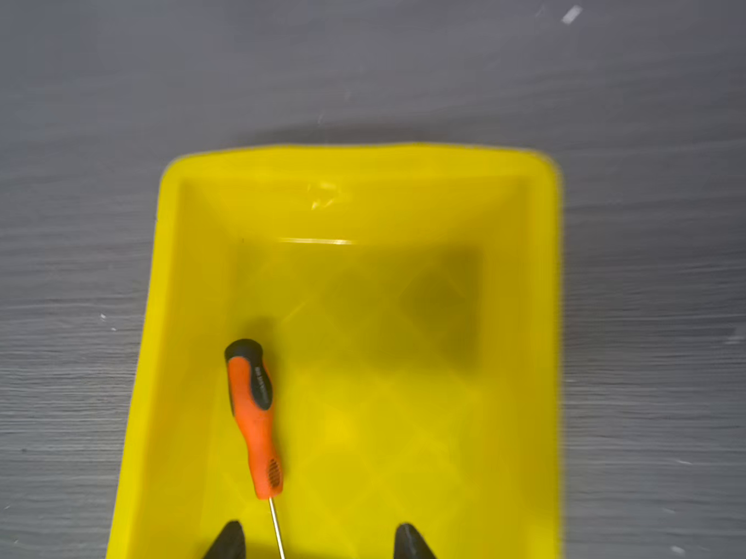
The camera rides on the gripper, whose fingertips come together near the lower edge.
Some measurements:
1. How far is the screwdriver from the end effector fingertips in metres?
0.122 metres
